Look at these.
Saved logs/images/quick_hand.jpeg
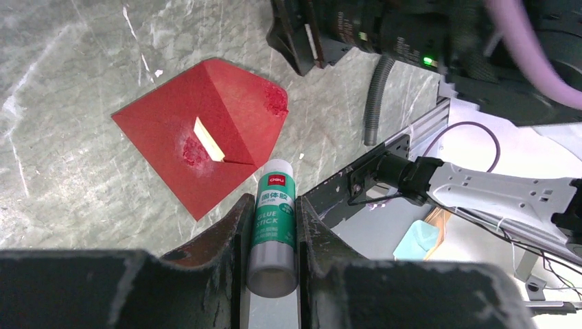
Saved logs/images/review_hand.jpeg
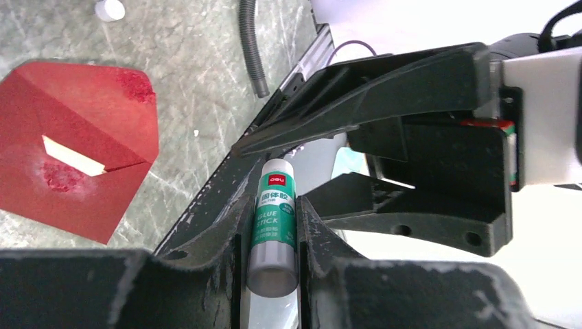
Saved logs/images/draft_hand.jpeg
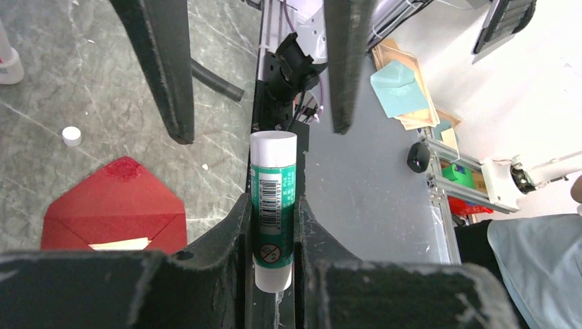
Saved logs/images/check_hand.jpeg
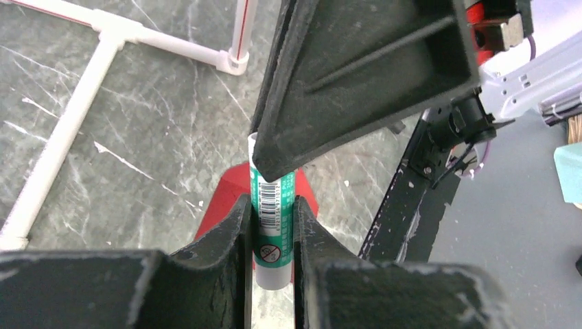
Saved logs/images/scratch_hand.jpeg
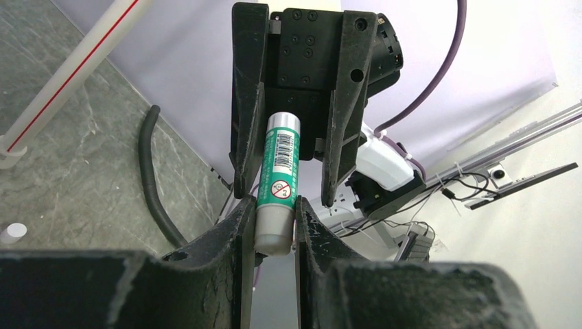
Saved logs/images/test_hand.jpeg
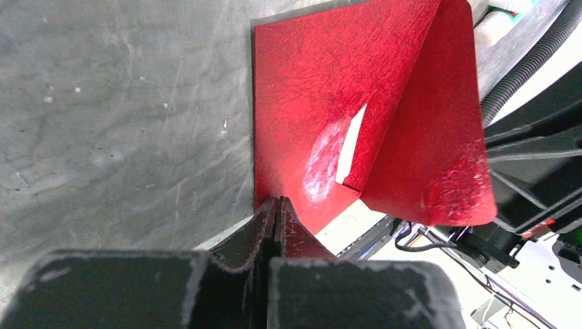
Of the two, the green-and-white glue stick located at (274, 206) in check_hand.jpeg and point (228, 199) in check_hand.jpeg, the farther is point (228, 199) in check_hand.jpeg.
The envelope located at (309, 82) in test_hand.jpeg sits 0.11 m from the camera.
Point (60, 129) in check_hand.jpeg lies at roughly 0.40 m from the camera.
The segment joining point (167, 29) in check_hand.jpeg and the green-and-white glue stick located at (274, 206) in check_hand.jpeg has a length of 0.51 m.
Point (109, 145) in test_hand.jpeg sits 0.08 m from the camera.
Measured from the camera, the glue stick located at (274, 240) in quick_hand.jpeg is 0.11 m away.
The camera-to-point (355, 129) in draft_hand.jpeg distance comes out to 0.71 m.
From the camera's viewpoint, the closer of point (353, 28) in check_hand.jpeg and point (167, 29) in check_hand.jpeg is point (353, 28) in check_hand.jpeg.
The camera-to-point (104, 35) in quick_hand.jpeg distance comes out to 0.26 m.
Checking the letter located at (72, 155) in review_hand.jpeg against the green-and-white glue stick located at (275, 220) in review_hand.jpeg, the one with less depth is the green-and-white glue stick.
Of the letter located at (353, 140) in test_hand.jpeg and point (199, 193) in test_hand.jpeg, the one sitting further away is the letter located at (353, 140) in test_hand.jpeg.
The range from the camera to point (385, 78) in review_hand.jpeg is 0.13 m.
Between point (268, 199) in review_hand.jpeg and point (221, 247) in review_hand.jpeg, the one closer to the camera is point (221, 247) in review_hand.jpeg.
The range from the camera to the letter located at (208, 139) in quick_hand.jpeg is 0.36 m.
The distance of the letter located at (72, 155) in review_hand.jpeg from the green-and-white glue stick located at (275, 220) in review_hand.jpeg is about 0.30 m.
